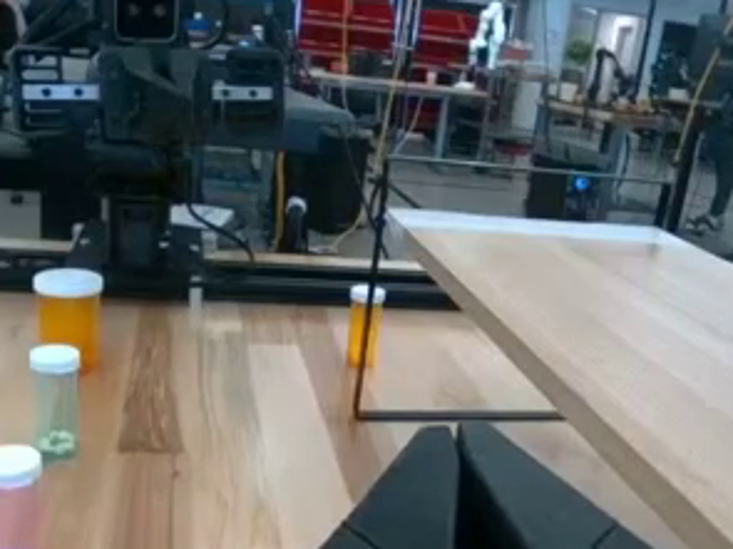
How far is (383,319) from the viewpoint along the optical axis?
30.16 inches

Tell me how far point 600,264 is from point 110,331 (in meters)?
0.402

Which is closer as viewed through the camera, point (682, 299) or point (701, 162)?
point (682, 299)

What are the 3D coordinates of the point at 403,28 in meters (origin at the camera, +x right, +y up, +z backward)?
(0.189, 1.226, -4.121)

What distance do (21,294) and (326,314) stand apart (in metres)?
0.271

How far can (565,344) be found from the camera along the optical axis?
306mm

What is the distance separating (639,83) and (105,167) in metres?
4.078

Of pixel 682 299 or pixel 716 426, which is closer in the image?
pixel 716 426

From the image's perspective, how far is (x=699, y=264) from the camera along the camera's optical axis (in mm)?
466

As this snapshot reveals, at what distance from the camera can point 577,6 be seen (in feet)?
14.649

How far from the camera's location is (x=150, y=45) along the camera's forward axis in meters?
0.572

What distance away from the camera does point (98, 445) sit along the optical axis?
478mm

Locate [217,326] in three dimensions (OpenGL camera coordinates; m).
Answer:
(-0.127, -0.046, -0.694)

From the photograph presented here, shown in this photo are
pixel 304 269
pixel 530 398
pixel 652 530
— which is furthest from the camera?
pixel 304 269

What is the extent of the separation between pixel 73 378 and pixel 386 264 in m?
0.482

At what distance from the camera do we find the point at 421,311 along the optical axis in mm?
796

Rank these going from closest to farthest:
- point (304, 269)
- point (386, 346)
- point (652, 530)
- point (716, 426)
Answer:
point (716, 426), point (652, 530), point (386, 346), point (304, 269)

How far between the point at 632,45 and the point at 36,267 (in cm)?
420.2

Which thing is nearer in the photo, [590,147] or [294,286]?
[294,286]

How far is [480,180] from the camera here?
4.354 metres

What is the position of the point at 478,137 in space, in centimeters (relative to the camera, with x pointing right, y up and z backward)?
(59.1, 71.4, -429.8)

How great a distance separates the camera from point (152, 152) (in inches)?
27.52

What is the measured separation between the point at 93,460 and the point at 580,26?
4.418m
